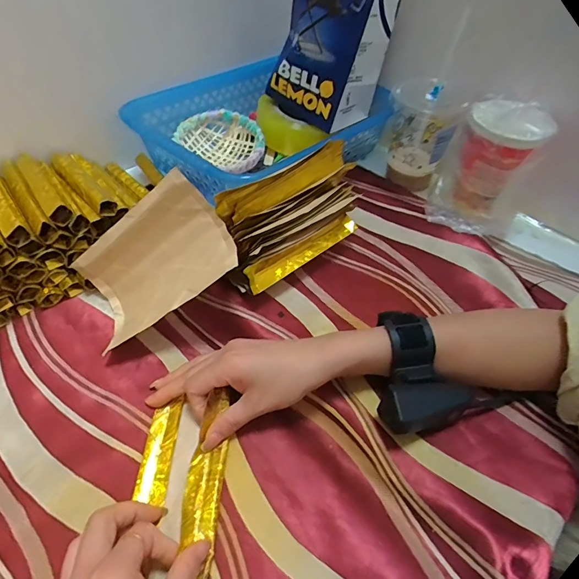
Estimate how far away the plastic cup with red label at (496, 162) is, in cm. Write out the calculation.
Endpoints: (542, 109), (458, 209)
Physical span: about 15.5 cm
Apparent span = sqrt((542 - 458)^2 + (209 - 109)^2) = 131 px
Focal length: about 390 px
Depth = focal length * physical span / apparent span = 390 * 15.5 / 131 = 46.1 cm
